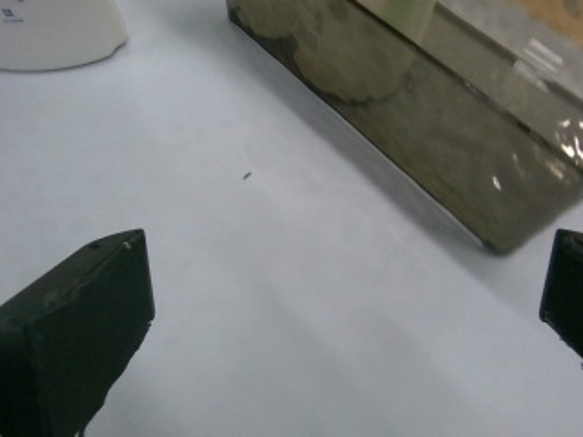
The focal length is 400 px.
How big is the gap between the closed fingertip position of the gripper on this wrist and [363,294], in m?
0.094

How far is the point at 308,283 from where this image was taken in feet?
0.653

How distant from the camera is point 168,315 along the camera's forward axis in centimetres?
19.1

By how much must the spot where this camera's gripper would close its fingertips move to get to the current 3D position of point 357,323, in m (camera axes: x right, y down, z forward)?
(0.018, 0.044, 0.078)

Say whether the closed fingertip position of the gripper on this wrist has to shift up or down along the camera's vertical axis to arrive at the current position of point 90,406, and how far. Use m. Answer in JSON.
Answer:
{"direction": "down", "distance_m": 0.025}

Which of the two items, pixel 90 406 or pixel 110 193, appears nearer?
pixel 90 406

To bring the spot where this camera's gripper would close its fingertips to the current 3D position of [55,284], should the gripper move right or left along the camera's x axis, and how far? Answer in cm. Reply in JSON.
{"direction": "left", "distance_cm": 5.3}

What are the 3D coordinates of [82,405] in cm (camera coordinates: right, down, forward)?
(-3.4, 3.0, 6.5)

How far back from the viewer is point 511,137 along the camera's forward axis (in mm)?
156

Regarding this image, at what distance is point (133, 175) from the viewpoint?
228 millimetres

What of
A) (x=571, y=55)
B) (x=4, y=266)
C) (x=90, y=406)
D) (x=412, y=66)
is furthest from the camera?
(x=571, y=55)

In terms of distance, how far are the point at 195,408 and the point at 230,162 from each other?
130mm

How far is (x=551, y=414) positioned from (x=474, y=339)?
4.4 centimetres

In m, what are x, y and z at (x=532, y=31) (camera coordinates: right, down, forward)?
(0.169, -0.131, 0.267)

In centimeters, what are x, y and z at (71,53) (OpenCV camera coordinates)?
(-14.1, -10.7, 26.1)

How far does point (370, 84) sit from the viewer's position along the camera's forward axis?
209mm

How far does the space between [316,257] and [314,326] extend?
36 mm

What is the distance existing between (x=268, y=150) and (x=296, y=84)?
0.190 feet

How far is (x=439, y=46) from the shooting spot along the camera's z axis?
287 millimetres

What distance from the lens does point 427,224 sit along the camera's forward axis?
0.708 ft

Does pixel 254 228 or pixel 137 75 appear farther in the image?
pixel 137 75

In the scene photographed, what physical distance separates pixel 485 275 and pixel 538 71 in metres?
0.173

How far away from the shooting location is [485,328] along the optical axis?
0.621 ft

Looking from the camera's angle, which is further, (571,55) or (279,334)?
(571,55)

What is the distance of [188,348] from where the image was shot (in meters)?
0.184

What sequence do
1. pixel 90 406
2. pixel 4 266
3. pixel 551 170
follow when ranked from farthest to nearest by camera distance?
1. pixel 4 266
2. pixel 551 170
3. pixel 90 406

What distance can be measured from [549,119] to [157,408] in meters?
0.285
